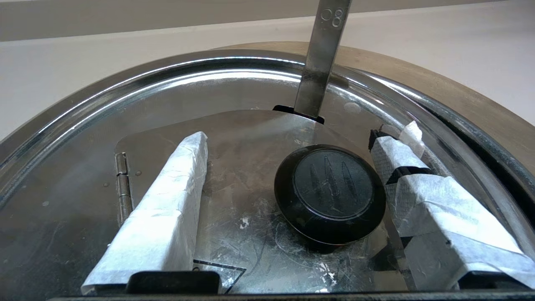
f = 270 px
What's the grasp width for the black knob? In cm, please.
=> 3.9 centimetres
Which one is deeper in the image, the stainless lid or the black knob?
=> the stainless lid
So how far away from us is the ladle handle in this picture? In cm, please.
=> 13.5 centimetres
